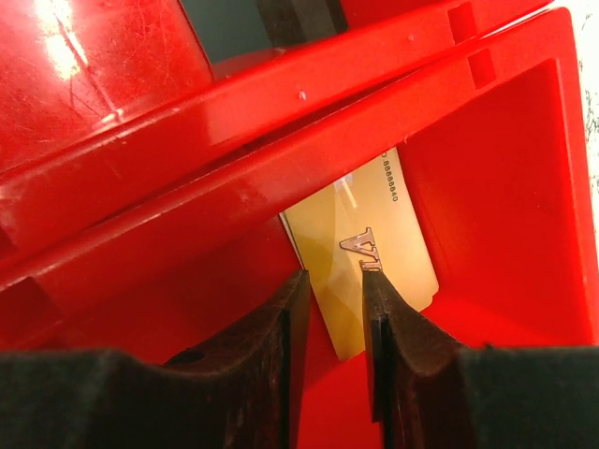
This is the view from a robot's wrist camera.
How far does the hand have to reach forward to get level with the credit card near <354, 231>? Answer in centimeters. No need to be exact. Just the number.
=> 2
